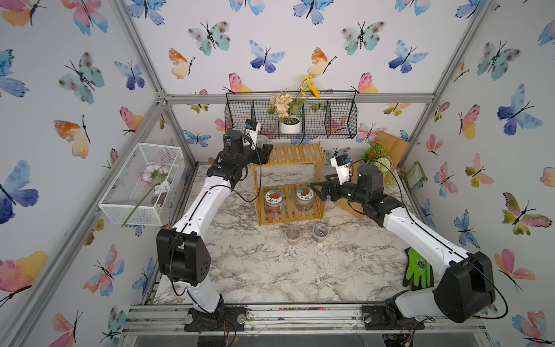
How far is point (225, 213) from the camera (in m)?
1.026
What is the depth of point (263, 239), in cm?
94.6
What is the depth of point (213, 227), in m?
0.987
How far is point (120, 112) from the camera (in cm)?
75.6
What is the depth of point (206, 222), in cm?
50.8
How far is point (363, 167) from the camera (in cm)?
63.7
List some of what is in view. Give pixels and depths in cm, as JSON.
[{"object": "small green framed sign", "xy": [413, 177], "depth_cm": 115.1}, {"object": "white pot with flowers", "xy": [287, 109], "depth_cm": 84.4}, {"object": "pink artificial flower stem", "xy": [154, 174], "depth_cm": 75.9}, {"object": "aluminium base rail", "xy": [332, 319], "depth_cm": 76.2}]
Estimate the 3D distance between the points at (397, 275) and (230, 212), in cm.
75.7
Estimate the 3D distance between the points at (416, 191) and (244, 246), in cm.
91.5
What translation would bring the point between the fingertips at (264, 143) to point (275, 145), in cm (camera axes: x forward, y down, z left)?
0.0, 0.7, -4.4
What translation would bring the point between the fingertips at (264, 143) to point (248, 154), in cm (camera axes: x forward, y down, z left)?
-12.0, 5.7, 3.9
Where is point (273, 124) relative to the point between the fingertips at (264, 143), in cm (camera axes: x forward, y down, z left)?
10.7, -10.0, -3.1
